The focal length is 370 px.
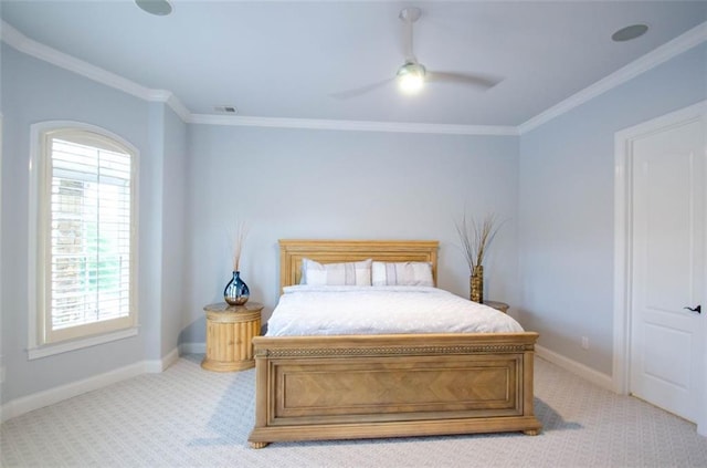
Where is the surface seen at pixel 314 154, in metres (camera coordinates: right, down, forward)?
(-0.48, -0.98, 4.49)

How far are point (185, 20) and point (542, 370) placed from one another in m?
4.41

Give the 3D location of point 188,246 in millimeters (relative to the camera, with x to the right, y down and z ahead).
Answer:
(-1943, 143, 4297)

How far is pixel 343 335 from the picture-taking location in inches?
94.8

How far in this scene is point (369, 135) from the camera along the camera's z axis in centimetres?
456

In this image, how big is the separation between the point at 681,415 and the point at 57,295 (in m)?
4.90

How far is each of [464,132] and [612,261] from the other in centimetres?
227

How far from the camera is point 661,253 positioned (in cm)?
291

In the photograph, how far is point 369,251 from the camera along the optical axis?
4.41 m

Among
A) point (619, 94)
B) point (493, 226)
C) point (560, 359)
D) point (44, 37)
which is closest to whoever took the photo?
point (44, 37)

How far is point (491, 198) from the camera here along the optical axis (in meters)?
4.71

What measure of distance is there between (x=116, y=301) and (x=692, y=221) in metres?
4.75

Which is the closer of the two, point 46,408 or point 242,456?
point 242,456

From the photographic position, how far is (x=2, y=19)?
2494 mm

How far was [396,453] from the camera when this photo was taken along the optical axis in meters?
2.27

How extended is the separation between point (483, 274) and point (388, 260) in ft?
4.06

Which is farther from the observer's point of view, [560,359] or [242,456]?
[560,359]

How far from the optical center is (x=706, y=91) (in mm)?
2537

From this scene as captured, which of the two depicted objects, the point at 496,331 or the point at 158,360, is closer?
the point at 496,331

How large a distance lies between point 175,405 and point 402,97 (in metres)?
3.46

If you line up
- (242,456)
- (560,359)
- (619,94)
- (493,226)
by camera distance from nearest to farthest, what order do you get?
1. (242,456)
2. (619,94)
3. (560,359)
4. (493,226)

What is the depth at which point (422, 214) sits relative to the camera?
462cm

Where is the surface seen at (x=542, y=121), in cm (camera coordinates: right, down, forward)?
(220, -131, 425)
